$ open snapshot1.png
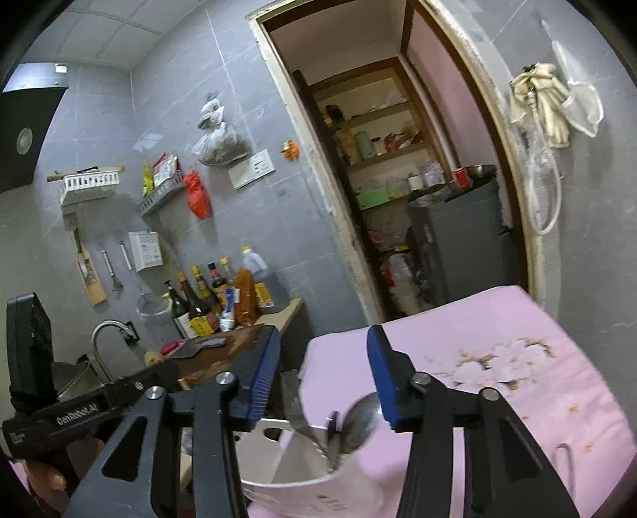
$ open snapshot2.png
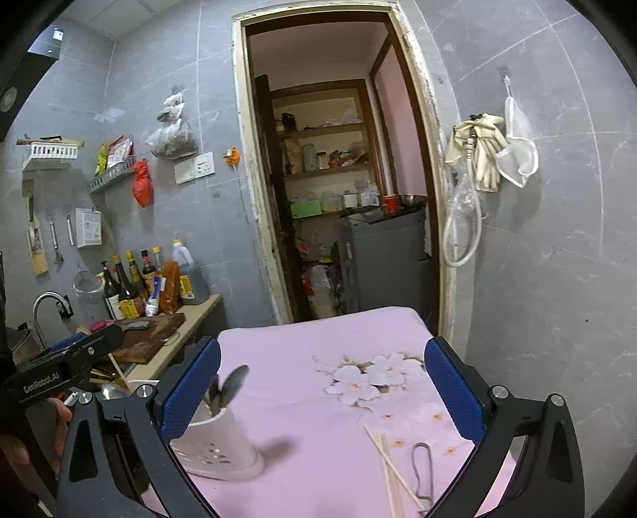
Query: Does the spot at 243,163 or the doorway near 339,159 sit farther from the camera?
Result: the doorway near 339,159
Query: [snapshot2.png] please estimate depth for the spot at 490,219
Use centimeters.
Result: 72.7 cm
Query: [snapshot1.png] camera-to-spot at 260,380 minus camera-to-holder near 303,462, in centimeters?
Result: -9.3 cm
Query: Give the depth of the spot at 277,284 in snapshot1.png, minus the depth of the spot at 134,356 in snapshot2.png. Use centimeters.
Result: 39.3 cm
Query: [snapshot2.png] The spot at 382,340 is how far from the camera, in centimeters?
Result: 48.5 cm
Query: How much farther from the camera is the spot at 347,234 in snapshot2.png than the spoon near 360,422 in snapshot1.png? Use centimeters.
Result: 119.0 cm
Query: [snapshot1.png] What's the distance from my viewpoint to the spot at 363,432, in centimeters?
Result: 14.2 cm
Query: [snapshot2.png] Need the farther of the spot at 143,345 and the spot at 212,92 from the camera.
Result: the spot at 212,92
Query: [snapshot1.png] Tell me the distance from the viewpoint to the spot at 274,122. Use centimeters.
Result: 73.5 cm
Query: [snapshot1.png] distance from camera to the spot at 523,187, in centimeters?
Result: 61.6 cm
